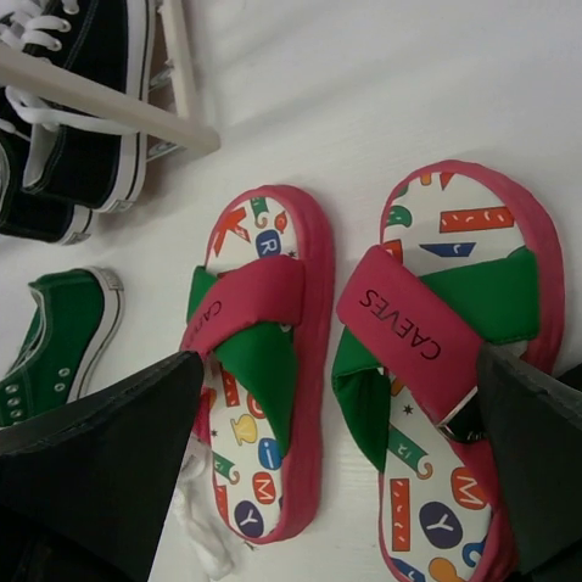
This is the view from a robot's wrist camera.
- Could a small leftward step, from the camera's view, help line the gripper up with the black sneaker at 99,39?
- Yes.
- If the robot collected items in top-down order as shown in the photo, which of the black sneaker at 99,39 or the green sneaker at 77,317 would be collected later?
- The green sneaker.
- If each object's y is its pixel distance from the top edge of the image, which is farther from zero, the green sneaker at 77,317 or the black sneaker at 99,39?
- The green sneaker.
